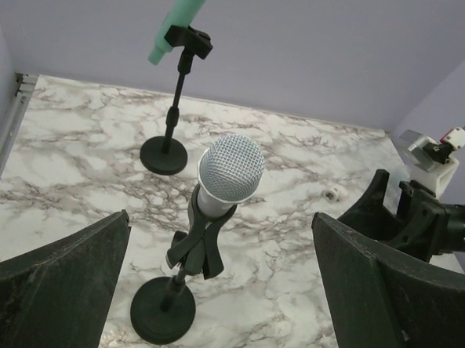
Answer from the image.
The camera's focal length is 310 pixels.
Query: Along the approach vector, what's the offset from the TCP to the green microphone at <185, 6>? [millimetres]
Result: approx. 390 millimeters
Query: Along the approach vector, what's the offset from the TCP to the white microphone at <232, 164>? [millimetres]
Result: approx. 58 millimeters
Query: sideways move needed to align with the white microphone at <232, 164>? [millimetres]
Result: 6 millimeters to the right
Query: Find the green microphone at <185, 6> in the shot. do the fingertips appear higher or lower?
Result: lower
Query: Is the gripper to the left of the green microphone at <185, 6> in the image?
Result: no
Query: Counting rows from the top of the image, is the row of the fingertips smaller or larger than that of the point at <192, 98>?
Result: larger
